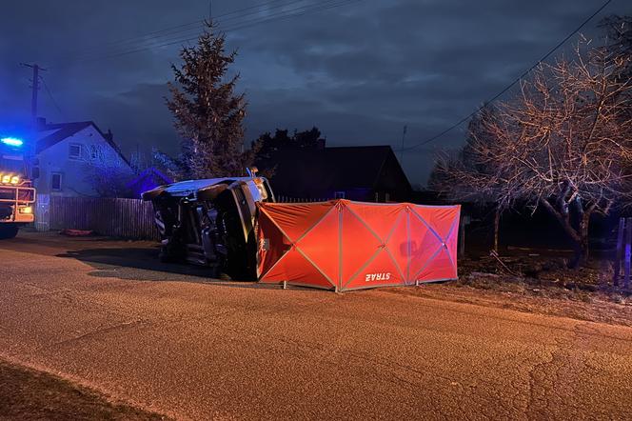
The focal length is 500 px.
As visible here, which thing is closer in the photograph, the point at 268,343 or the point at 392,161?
the point at 268,343

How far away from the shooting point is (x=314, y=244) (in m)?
9.73

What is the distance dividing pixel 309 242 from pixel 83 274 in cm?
516

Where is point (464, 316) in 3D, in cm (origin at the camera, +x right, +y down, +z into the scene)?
(225, 162, 761)

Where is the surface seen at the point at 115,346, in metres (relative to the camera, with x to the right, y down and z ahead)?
(-2.33, 1.57, 5.80)

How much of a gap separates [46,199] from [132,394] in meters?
24.3

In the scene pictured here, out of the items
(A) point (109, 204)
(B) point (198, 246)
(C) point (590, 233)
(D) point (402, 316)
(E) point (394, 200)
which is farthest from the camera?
(E) point (394, 200)

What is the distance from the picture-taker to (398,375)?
5.01 m

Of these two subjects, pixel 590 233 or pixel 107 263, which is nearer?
pixel 107 263

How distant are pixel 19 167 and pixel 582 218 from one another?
19138mm

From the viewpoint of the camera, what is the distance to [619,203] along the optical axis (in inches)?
536

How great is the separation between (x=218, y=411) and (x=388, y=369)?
1.89 metres

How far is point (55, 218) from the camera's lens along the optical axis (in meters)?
25.0

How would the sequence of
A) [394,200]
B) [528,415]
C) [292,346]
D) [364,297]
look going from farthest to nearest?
[394,200] > [364,297] > [292,346] > [528,415]

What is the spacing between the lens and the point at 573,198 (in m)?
12.2

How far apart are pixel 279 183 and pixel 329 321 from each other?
93.2 ft

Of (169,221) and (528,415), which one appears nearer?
(528,415)

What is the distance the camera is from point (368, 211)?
9945 mm

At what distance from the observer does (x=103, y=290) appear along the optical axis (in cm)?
918

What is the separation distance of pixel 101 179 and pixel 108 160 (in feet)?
14.5

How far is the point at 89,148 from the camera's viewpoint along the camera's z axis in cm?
3606

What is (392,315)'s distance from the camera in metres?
7.58

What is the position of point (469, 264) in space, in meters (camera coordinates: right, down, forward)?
(4.36, 1.53, 14.19)
